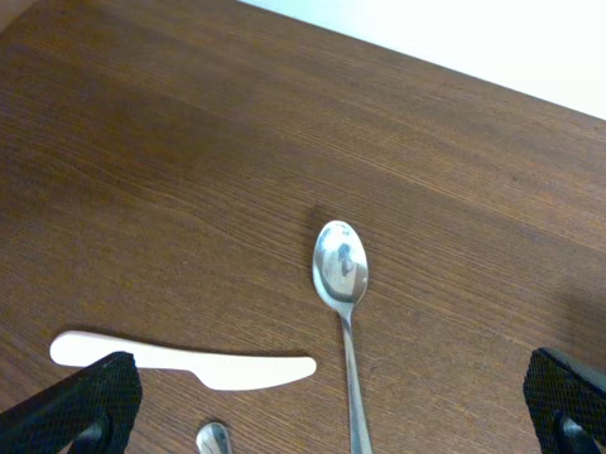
A cursor meant for the white knife seen at 229,372 was placed on the spoon seen at 338,259 by mistake. Which direction, as seen in this photo, corrects it: right or left? -> Left
Which sideways nudge to the white knife seen at 229,372 is the risky one with the spoon seen at 338,259 nearby, left or right from the camera's view? -> Right
